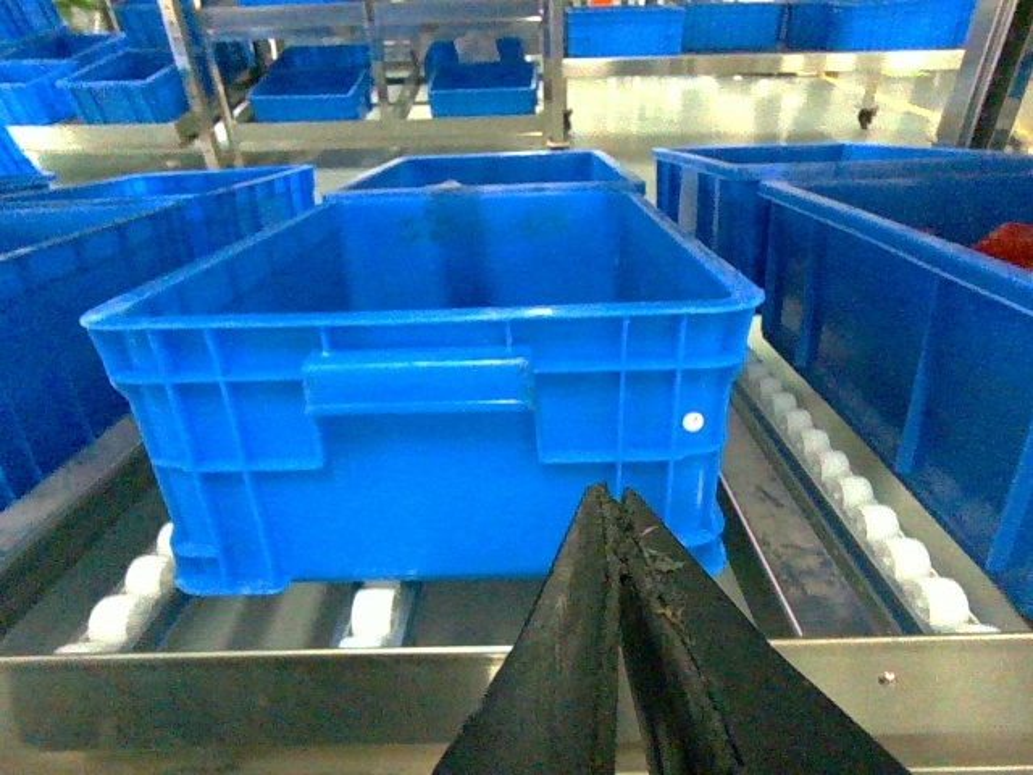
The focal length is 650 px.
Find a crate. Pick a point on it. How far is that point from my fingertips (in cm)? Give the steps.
Where the fingertips would meet: pixel (583, 550), depth ≈ 10.1 cm
Crate: pixel (422, 438), depth ≈ 31.3 cm
Ahead = object depth − fingertip depth = 31.3 − 10.1 = 21.2 cm
Right of the fingertips ≈ -5.9 cm
Down from the fingertips ≈ -0.6 cm
Straight-line distance = √(ahead² + right² + down²) = √(21.2² + (-5.9)² + (-0.6)²) = 22.0 cm
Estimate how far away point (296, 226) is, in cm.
55.4
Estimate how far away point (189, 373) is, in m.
0.300
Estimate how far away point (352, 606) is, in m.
0.370
